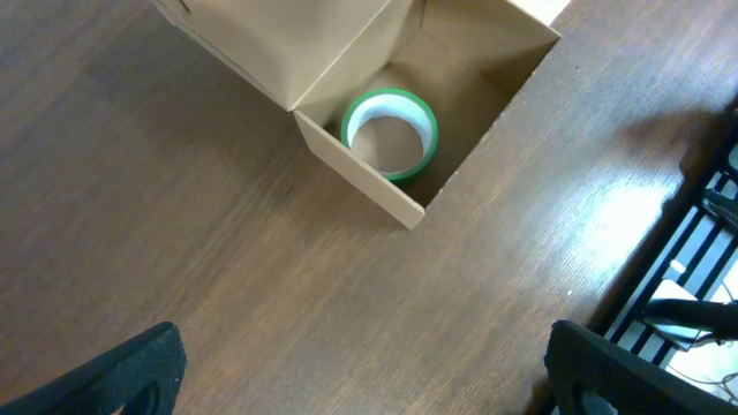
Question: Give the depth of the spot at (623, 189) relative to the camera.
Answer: Maybe 15 inches.

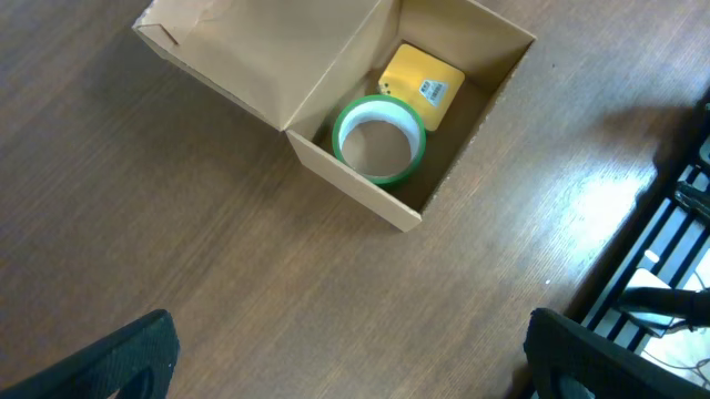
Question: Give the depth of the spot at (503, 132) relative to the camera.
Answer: Maybe 16 inches.

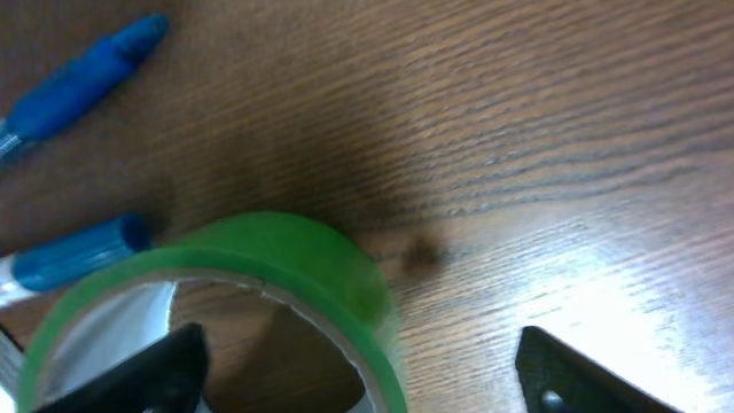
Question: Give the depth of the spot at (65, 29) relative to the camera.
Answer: Maybe 5 inches.

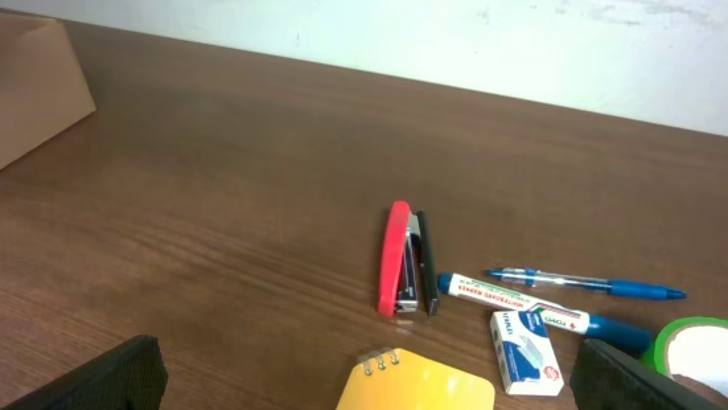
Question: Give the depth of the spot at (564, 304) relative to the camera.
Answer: Maybe 12 inches.

